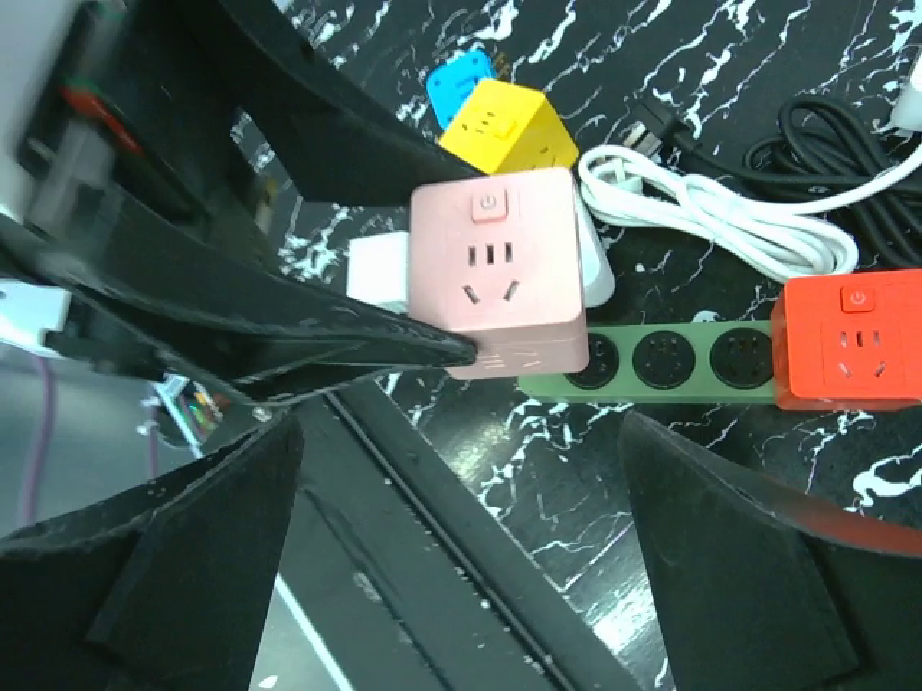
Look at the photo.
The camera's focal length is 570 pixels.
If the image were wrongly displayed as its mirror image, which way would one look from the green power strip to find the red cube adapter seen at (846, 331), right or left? left
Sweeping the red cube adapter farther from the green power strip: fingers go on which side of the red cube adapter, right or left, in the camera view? left
